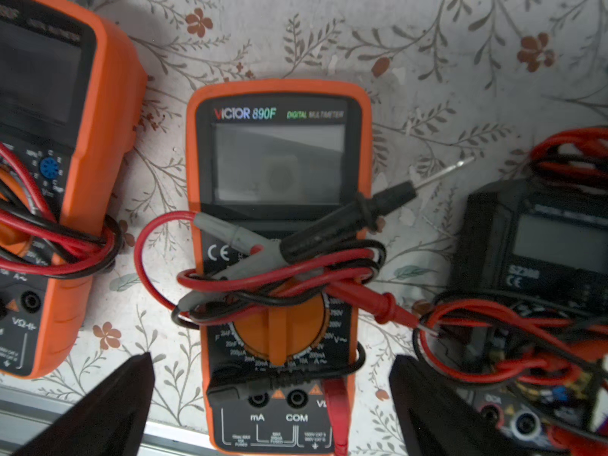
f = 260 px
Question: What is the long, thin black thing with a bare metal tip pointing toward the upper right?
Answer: It is a test probe on the end of a lead.

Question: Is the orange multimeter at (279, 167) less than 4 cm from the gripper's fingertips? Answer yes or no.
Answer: no

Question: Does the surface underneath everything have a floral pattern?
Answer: Yes, it is pale with small reddish-brown flowers and leafy sprigs.

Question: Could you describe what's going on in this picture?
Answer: Several handheld meters lie on a pale flowered surface, with red and black leads bundled on top of them. Two of them have orange casings, while the one on the right is mostly black. Two dark, blurry gripper fingers reach in from the bottom edge on either side of the middle one.

